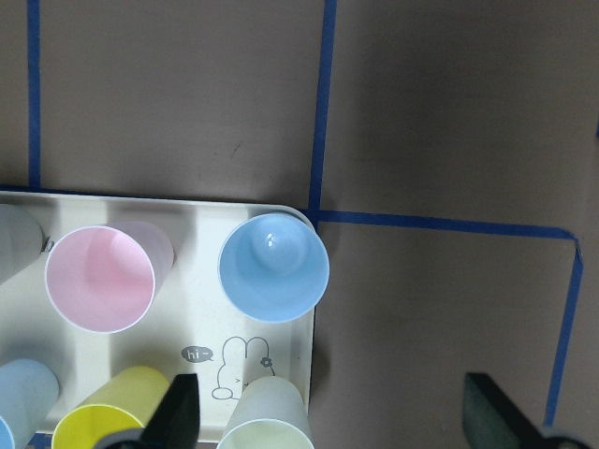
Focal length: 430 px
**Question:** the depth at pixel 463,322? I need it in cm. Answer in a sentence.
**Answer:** The distance from the camera to pixel 463,322 is 39.4 centimetres.

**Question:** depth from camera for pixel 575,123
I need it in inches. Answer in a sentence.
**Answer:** Pixel 575,123 sits 14.4 inches from the camera.

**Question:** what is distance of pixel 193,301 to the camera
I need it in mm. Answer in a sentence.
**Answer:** In camera coordinates, pixel 193,301 has a depth of 388 millimetres.

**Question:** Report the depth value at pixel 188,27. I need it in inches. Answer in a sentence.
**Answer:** The camera sees pixel 188,27 at a depth of 13.8 inches.

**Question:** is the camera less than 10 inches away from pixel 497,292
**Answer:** no

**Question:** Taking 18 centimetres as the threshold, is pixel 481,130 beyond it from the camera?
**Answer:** yes

